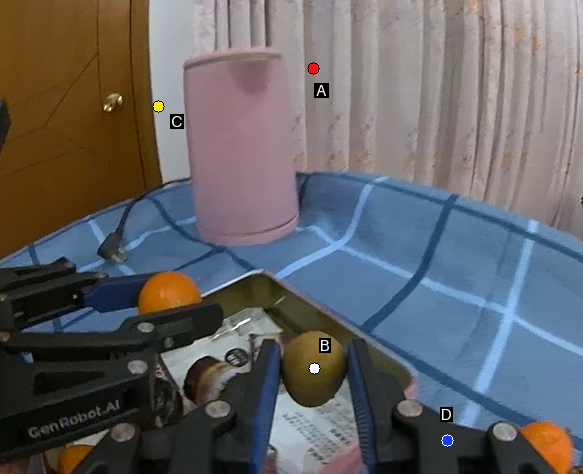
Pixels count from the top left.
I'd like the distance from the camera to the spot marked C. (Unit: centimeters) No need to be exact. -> 93
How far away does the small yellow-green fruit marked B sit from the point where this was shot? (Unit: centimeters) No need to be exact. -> 10
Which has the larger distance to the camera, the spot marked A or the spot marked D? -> spot marked A
